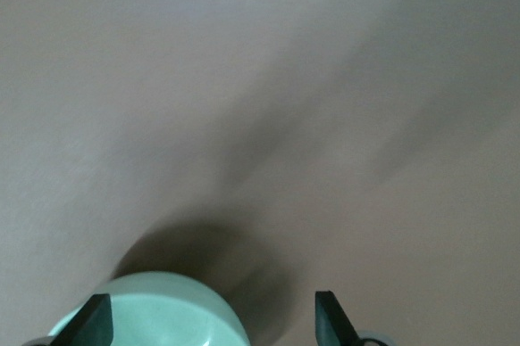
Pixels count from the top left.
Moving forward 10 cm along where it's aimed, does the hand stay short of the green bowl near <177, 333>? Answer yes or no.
No.

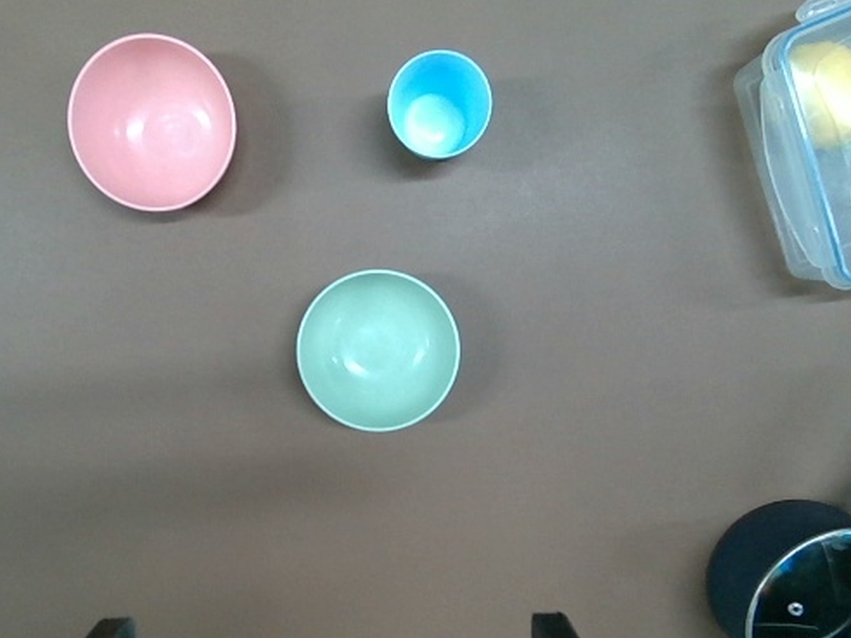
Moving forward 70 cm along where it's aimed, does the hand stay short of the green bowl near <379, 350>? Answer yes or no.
No.

